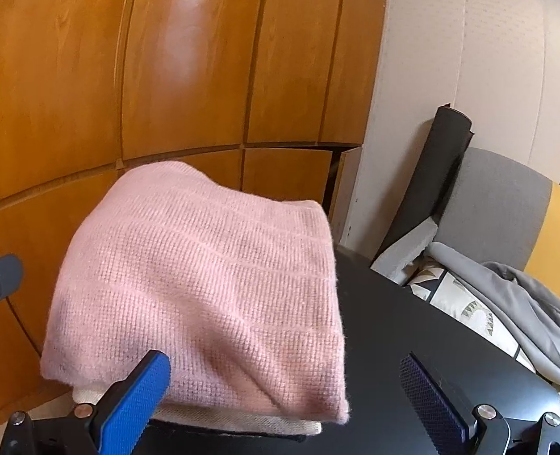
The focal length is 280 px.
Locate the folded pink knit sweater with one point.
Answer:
(205, 301)

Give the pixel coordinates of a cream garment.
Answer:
(240, 422)

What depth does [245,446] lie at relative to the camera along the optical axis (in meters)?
0.226

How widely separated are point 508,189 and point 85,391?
1176 millimetres

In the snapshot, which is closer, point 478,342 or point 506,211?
point 478,342

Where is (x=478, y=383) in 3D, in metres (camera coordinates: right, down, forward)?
(0.327, 0.240, 0.306)

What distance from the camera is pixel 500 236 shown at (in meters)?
0.736

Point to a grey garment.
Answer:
(522,310)

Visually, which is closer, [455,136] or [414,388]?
[414,388]

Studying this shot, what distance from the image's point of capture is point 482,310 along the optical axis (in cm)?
60.8

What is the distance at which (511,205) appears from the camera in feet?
2.343

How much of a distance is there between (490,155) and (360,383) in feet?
3.180

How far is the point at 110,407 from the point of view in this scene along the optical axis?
58mm

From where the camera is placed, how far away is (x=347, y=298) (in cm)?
48.1

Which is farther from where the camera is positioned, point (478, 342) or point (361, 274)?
point (361, 274)

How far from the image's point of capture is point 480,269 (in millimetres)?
693

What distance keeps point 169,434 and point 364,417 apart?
23.8cm

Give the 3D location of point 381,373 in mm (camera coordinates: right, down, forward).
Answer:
(145, 203, 329)

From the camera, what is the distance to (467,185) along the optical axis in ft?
2.732

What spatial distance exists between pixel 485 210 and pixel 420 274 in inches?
14.78
